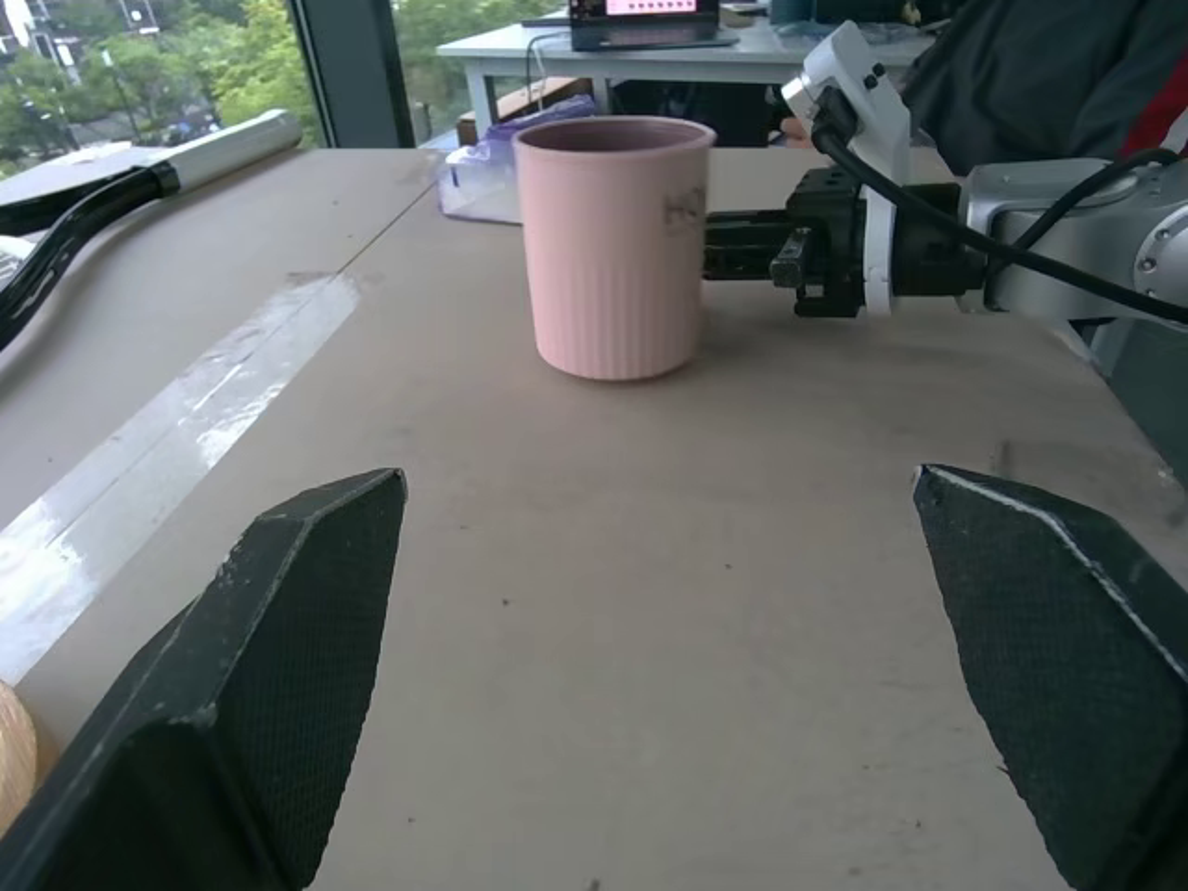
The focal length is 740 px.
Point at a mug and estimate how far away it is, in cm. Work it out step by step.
Position in the image: (613, 242)
Endpoints: (526, 249), (702, 249)
Span in the image = 702 - 526 = 176 px
True span: about 7.3 cm
Depth = focal length * true span / span in the image = 740 * 7.3 / 176 = 30.7 cm
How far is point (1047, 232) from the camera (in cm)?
26.2
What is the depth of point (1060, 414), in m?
0.29
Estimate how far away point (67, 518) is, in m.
0.26
